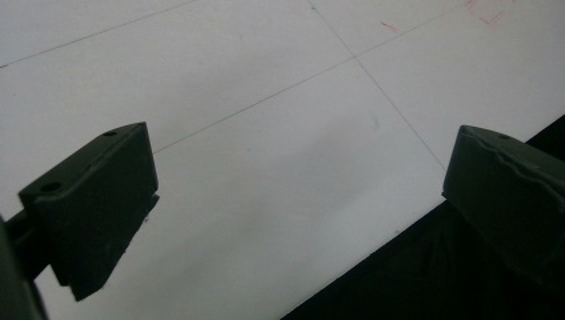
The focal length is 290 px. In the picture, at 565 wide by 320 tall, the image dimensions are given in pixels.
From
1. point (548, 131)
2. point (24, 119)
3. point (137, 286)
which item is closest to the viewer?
point (137, 286)

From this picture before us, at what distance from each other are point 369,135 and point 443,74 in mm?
78

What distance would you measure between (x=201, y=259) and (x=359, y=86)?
141mm

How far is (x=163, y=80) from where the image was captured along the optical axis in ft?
0.571

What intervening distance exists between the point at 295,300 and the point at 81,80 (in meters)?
0.171

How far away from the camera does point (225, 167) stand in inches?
6.30

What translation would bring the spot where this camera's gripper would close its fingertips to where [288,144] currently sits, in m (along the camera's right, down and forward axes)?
(-0.001, -0.004, 0.061)

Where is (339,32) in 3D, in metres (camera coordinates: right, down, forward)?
(0.040, -0.090, 0.204)

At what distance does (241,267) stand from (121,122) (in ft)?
0.341

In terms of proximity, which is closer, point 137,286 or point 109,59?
point 137,286

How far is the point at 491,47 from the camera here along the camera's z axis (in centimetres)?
21.7

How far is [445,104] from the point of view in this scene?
0.193 meters

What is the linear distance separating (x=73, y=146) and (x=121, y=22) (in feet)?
0.290

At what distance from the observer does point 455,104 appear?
194mm

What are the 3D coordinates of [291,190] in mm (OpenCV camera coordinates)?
(5, 16, 160)

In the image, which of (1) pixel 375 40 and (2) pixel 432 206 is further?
(1) pixel 375 40

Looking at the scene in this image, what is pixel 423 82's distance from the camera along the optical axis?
0.648 ft

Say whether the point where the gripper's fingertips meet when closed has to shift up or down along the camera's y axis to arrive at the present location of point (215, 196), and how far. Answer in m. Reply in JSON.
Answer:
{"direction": "down", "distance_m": 0.024}

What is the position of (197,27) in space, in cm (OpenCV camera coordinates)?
(-5.6, -8.8, 19.1)

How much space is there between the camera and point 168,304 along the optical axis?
133 millimetres

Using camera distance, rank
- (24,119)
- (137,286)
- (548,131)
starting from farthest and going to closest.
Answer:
(548,131) > (24,119) > (137,286)

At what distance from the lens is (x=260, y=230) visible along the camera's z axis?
15.0 cm

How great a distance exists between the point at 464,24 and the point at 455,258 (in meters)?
0.177

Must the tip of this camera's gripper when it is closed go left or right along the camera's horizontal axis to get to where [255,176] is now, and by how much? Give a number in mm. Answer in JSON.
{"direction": "left", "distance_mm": 20}

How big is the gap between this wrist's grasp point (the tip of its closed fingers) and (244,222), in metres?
0.062

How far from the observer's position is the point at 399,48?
20.5cm
